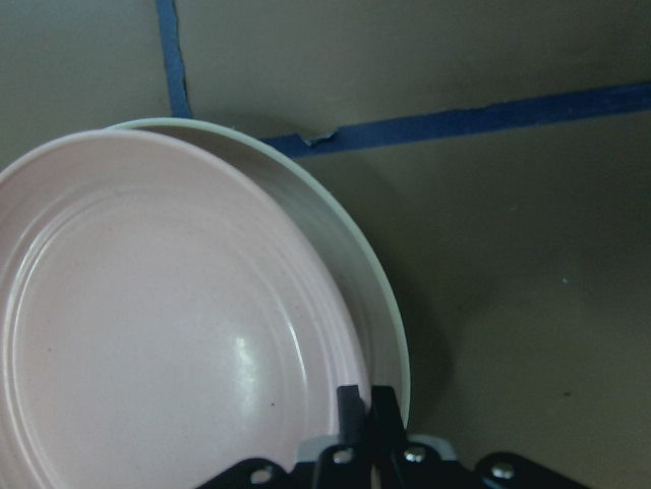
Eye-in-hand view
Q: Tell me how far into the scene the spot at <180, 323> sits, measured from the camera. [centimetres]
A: 18.9 cm
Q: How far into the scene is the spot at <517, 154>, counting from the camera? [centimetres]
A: 17.6 cm
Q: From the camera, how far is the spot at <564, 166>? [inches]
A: 6.8 in
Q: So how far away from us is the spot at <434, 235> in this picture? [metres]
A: 0.189 m
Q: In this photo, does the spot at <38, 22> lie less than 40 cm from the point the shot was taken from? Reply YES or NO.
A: YES
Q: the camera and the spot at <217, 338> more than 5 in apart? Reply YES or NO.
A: YES
